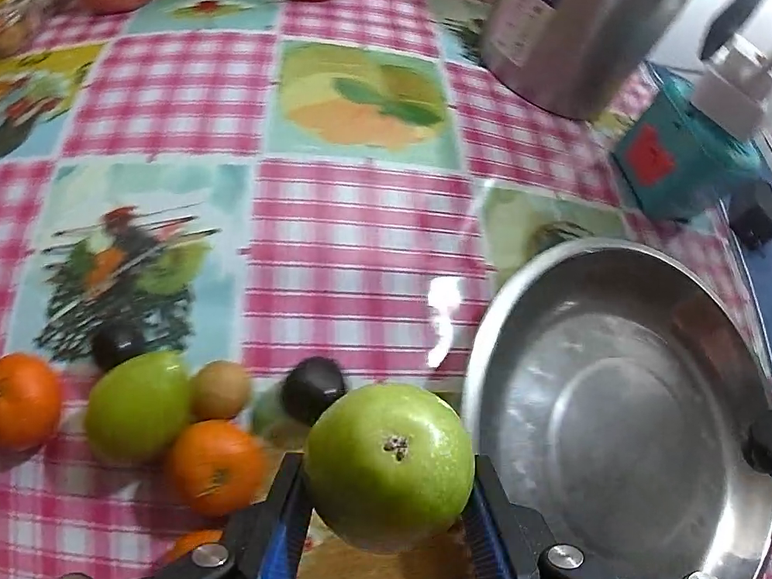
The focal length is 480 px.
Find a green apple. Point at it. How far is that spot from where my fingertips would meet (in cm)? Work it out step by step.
Where the fingertips would meet: at (380, 464), depth ≈ 13.1 cm
Green apple: at (389, 467), depth ≈ 9.1 cm
Forward = object depth - fingertip depth = 9.1 - 13.1 = -4.0 cm
Right of the fingertips ≈ 0.2 cm
Down from the fingertips ≈ -1.0 cm
Total distance = sqrt(forward^2 + right^2 + down^2) = sqrt((-4.0)^2 + 0.2^2 + (-1.0)^2) = 4.1 cm
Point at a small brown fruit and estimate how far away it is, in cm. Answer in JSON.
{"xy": [219, 389], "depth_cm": 17.8}
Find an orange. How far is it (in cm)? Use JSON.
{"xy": [217, 465], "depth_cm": 16.0}
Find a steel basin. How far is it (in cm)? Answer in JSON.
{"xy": [620, 415], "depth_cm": 24.3}
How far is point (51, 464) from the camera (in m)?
0.168
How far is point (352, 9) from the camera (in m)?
0.323
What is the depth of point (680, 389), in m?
0.259
